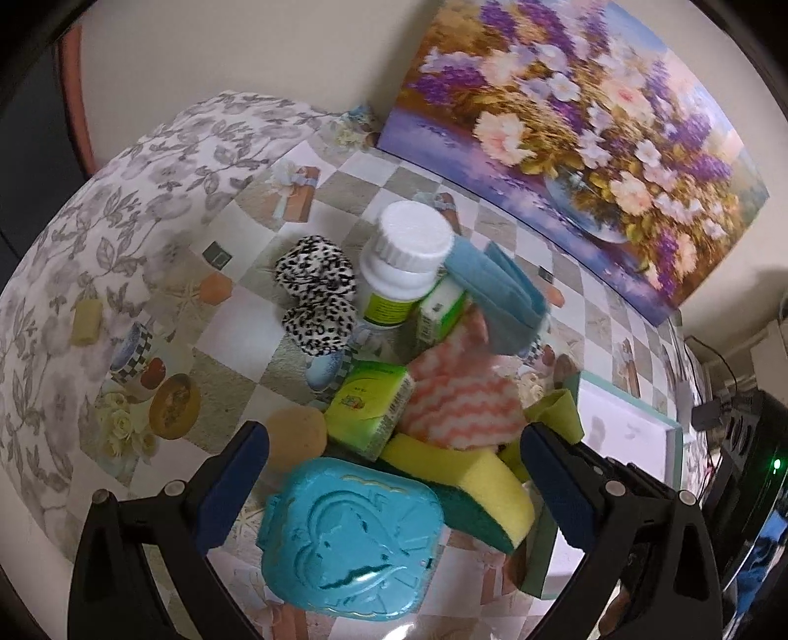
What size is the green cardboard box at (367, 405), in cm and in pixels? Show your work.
Real size ≈ 6.4 cm
Edges: (345, 446), (390, 364)
Size in the image = √((390 - 345)² + (446 - 364)²) = 94 px
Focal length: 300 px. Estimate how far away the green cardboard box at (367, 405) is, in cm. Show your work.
Distance = focal length × real size / size in the image = 300 × 6.4 / 94 = 20.4 cm
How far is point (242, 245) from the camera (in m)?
0.250
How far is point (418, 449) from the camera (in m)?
0.171
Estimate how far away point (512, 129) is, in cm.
30.5
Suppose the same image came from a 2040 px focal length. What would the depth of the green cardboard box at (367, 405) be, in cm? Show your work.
Distance = focal length × real size / size in the image = 2040 × 6.4 / 94 = 138.9 cm
